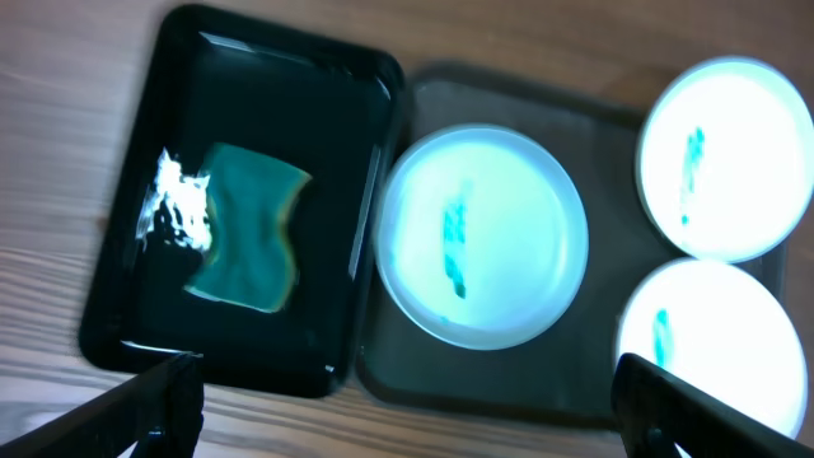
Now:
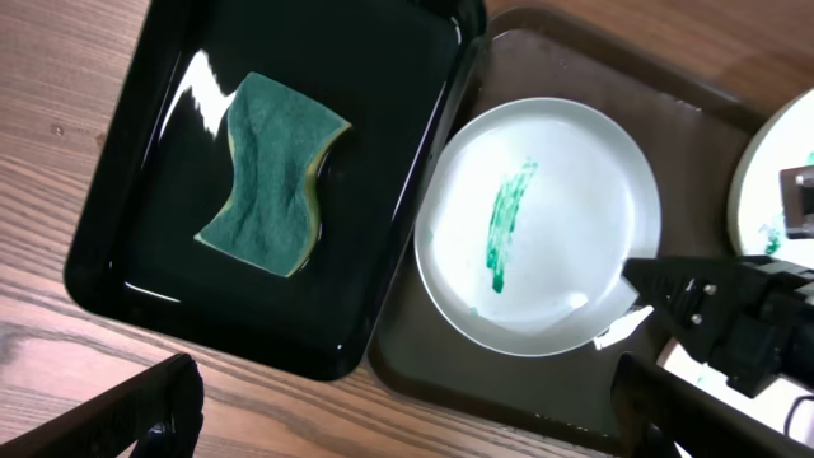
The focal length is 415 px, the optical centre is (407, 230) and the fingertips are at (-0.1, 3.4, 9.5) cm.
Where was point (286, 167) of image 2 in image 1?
[259, 218]
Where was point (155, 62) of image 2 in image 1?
[140, 150]
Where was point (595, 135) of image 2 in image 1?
[514, 151]
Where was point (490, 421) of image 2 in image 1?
[479, 417]
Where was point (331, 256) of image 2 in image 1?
[309, 287]
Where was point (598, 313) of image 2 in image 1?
[550, 303]
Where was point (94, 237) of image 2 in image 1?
[103, 301]
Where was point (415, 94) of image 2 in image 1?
[359, 143]
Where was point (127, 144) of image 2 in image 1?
[123, 220]
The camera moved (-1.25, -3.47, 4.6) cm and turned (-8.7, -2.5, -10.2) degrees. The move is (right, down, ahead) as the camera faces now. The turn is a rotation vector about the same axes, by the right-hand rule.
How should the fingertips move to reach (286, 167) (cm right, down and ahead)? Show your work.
Match in image 1: (259, 218)
Lens distortion: small
Corrected for the turn = (259, 218) rotated by (8.7, 2.5, 10.2) degrees = (286, 130)
Parallax in y = 130 - 167 = -37 px
Pixels from centre = 130 - 230 = -100 px
Depth = (focal length * move down - pixels from centre * move ahead) / parallax = (415 * (-3.47) - (-100) * 4.6) / (-37) = (-1440.05 - (-460)) / (-37) = -980.05 / (-37) = 26.5 cm
Right of the camera = (x - centre x) * depth / focal length = (286 - 407) * 26.5 / 415 = -7.7 cm
Down from the camera = (y - centre y) * depth / focal length = (167 - 230) * 26.5 / 415 = -4.0 cm
From the fingertips = (right, down, depth) - fingertips = (-7.7, -4.0, 26.5) - (-0.1, 3.4, 9.5) = (-7.6, -7.4, 17.0) cm
Would the fingertips close on that exact spot? no
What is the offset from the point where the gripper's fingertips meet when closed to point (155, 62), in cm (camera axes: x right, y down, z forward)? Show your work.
Match in image 1: (140, 150)
Lens distortion: small
Corrected for the turn = (140, 150) rotated by (8.7, 2.5, 10.2) degrees = (177, 39)
Parallax in y = 39 - 62 = -23 px
Pixels from centre = 39 - 230 = -191 px
Depth = (focal length * move down - pixels from centre * move ahead) / parallax = (415 * (-3.47) - (-191) * 4.6) / (-23) = (-1440.05 - (-878.6)) / (-23) = -561.45 / (-23) = 24.4 cm
Right of the camera: about -15.0 cm
Down from the camera: about -10.0 cm
From the fingertips = (right, down, depth) - fingertips = (-15.0, -10.0, 24.4) - (-0.1, 3.4, 9.5) = (-14.9, -13.4, 14.9) cm
Would the fingertips close on that exact spot? no
